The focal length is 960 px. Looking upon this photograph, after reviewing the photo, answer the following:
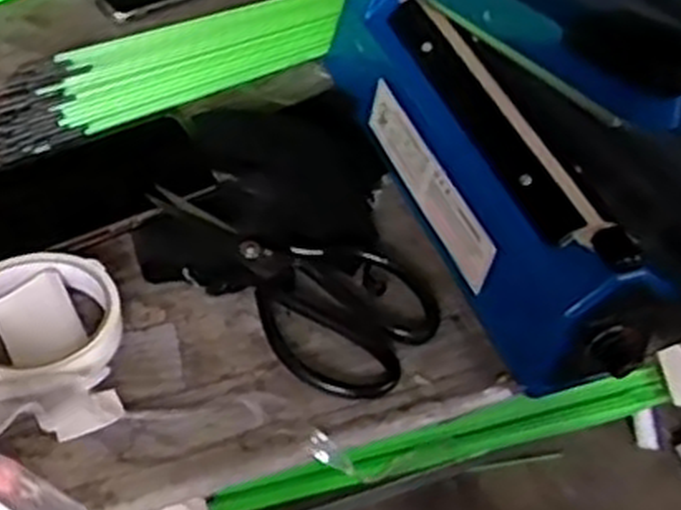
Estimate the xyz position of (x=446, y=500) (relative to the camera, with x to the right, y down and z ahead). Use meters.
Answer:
(0.135, 0.316, 1.247)

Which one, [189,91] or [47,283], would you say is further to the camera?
[189,91]

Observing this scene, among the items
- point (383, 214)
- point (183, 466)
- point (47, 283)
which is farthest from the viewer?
point (383, 214)

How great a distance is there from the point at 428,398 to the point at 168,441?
0.135 m

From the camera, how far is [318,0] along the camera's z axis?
65.1cm

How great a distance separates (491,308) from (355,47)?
20.5 cm

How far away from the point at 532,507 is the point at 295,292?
0.834 meters

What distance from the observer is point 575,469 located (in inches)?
50.38

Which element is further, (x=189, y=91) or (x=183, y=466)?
(x=189, y=91)

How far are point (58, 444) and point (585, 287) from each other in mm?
267

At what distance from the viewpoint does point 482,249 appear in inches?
20.76

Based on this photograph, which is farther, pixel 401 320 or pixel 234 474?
pixel 401 320

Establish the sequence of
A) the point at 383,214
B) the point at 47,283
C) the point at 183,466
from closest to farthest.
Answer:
the point at 183,466 → the point at 47,283 → the point at 383,214

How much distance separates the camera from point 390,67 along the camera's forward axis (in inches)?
23.42

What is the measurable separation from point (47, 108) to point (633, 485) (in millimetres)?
964

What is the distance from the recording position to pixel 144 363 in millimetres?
497

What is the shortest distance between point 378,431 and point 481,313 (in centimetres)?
9.8

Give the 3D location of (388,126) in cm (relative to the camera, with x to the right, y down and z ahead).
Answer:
(3.0, -8.0, 60.3)

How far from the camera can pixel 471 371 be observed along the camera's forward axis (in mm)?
515

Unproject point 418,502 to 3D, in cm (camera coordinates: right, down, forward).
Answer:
(9.7, 31.4, 122.8)

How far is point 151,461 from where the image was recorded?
45.7 centimetres

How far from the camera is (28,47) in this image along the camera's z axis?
662mm

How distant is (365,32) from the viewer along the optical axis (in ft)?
2.024
